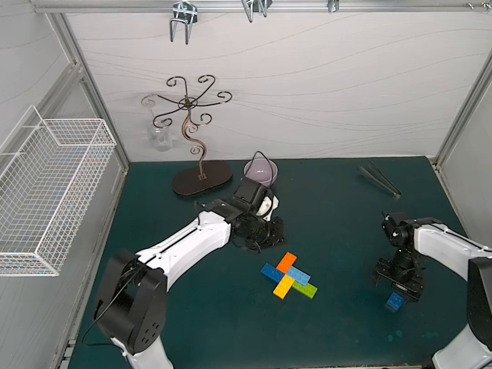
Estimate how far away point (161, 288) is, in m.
0.456
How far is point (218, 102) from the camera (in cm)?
92.5
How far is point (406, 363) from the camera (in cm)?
80.4
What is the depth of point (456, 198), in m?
1.191
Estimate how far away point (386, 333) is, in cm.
84.5
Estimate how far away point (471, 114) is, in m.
1.083
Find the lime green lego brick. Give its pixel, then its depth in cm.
(310, 291), 91.0 cm
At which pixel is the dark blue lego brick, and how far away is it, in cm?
(268, 270), 94.4 cm
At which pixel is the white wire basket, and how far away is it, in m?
(59, 168), 0.777 m
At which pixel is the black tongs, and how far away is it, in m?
(388, 186), 1.154 m
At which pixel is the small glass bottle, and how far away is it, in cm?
(161, 137), 99.6 cm
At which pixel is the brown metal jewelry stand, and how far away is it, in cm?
(190, 183), 114.3 cm
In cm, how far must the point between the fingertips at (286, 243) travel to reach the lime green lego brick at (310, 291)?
16.2
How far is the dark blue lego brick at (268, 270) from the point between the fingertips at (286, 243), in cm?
12.8
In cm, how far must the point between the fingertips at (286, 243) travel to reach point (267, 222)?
10.4
